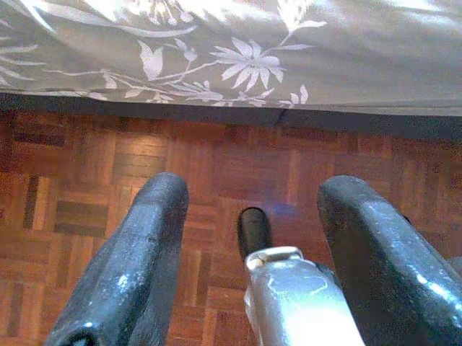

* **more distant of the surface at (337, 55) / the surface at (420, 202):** The surface at (420, 202).
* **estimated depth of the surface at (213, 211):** 688 mm.
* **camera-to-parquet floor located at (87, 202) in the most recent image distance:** 701 mm.
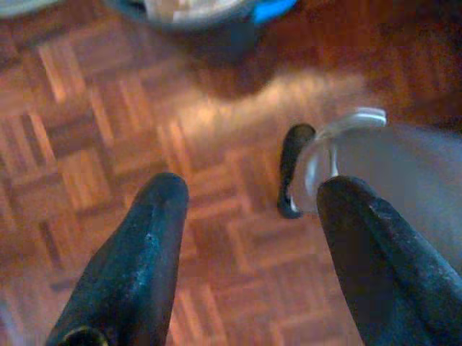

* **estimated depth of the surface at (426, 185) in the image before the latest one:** 686 mm.
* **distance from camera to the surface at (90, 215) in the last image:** 676 mm.
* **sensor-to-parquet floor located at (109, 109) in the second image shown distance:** 657 mm.
